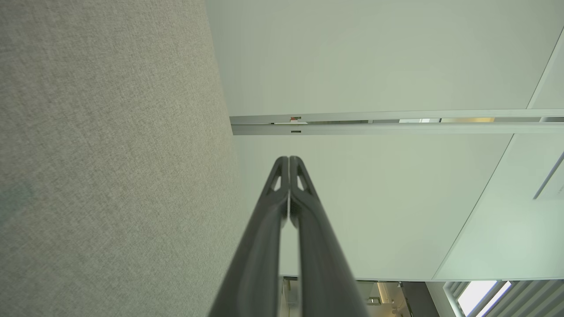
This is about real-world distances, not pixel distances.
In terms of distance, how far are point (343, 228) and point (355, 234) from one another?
0.076 meters

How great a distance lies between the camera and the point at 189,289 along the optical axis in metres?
0.257

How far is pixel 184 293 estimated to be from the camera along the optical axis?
0.249 metres

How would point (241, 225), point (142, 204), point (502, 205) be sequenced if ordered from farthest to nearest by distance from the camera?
point (502, 205), point (241, 225), point (142, 204)

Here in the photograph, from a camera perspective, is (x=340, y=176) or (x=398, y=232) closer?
(x=340, y=176)

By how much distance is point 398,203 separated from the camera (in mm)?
920

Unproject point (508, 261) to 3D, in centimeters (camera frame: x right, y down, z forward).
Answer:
(125.6, 62.4, 111.2)

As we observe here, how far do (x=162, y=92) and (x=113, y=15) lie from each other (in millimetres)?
76

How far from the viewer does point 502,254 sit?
108.3 cm

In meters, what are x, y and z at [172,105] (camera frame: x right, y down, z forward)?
(-0.124, -0.051, 0.237)

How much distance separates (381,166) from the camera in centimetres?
82.8

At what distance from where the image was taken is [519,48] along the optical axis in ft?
1.994

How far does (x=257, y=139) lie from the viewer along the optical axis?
0.780 meters

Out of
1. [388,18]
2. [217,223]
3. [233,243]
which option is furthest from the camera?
[388,18]

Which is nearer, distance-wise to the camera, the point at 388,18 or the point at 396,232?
the point at 388,18

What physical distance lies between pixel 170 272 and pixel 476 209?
4.006ft

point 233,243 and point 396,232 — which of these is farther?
point 396,232

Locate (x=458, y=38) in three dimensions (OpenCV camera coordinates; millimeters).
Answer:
(516, -330, 605)

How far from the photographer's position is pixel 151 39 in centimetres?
20.8

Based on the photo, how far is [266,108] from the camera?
718mm

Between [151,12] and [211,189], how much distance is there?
0.234 meters

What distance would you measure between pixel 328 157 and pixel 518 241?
1145 millimetres

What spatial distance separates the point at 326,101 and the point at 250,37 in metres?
0.302
